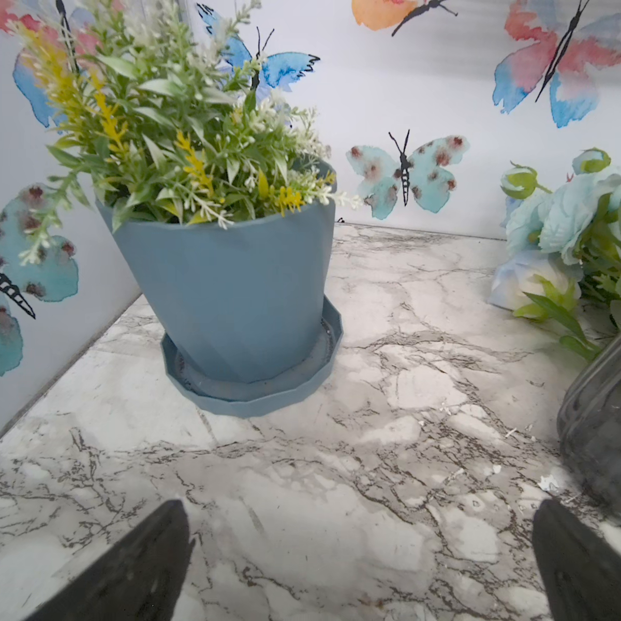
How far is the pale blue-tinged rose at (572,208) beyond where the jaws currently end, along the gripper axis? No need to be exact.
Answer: 20 cm
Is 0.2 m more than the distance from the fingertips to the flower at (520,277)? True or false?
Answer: False
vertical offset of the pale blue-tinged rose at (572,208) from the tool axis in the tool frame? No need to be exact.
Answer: Up: 4 cm
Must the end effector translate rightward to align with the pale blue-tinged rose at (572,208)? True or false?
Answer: True
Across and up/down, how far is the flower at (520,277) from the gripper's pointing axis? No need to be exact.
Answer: Right: 14 cm / down: 2 cm
